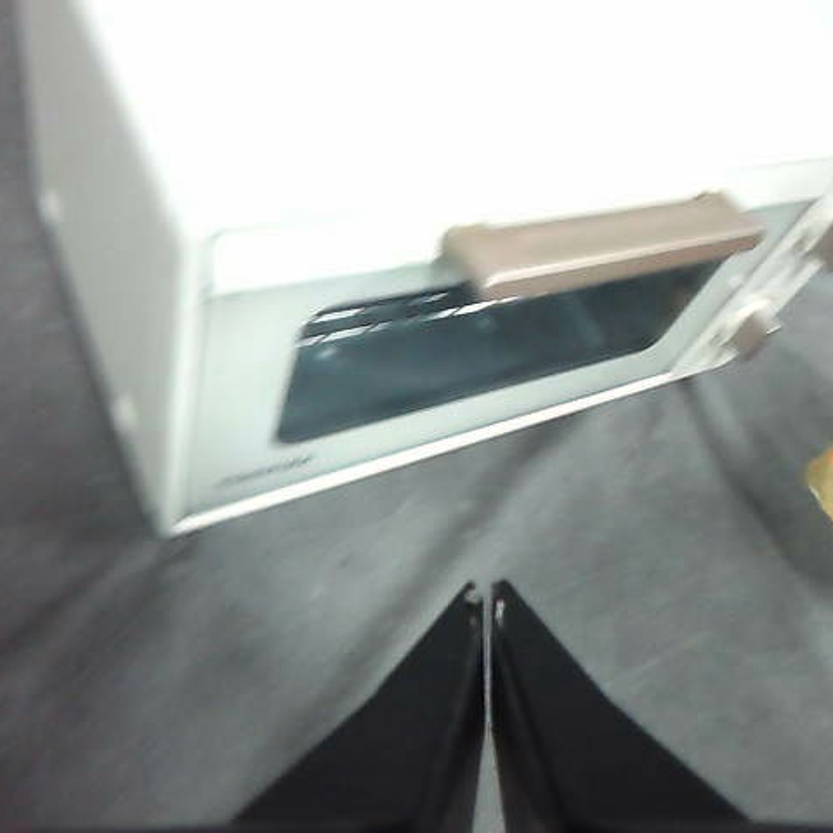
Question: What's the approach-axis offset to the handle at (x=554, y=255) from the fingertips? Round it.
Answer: approx. 15 centimetres

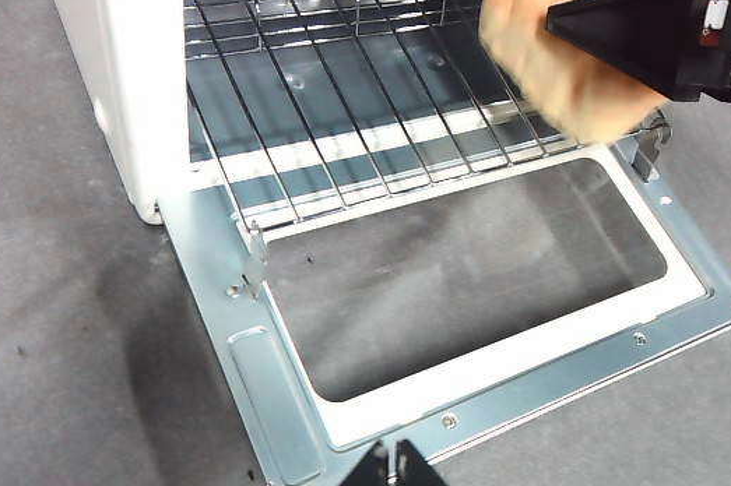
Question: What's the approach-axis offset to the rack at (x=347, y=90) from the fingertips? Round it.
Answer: approx. 29 centimetres

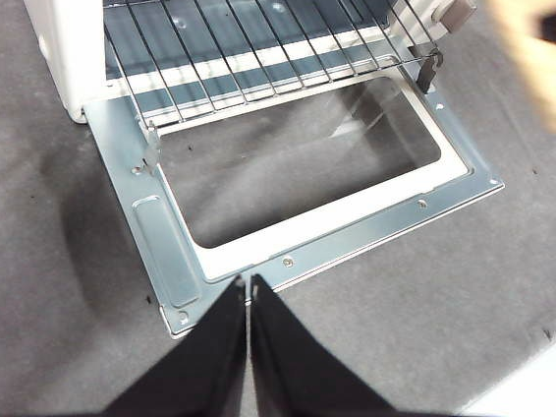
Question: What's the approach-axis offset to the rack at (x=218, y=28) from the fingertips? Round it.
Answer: approx. 28 centimetres

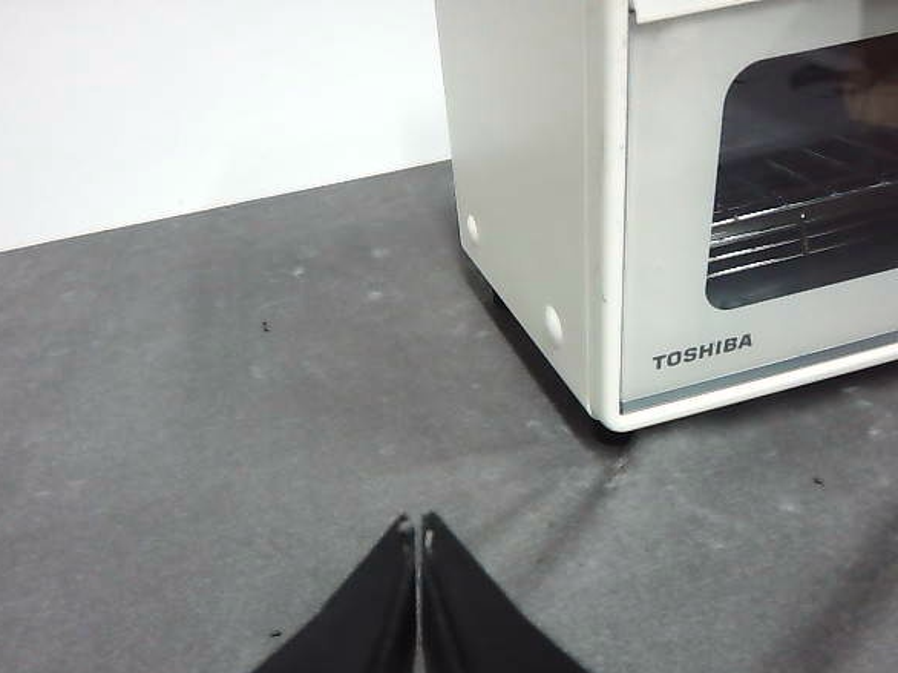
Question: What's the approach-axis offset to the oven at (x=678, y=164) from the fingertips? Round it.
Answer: approx. 12 centimetres

